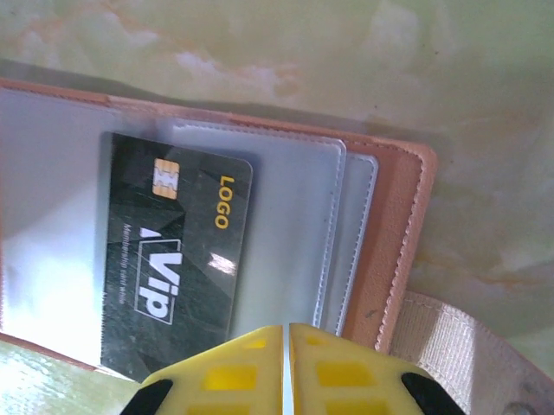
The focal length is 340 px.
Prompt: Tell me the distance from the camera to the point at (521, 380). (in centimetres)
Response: 9.1

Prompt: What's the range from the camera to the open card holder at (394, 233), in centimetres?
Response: 9.5

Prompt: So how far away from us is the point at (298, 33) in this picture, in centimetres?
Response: 9.6

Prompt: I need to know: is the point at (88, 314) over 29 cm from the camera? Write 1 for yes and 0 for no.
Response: 0

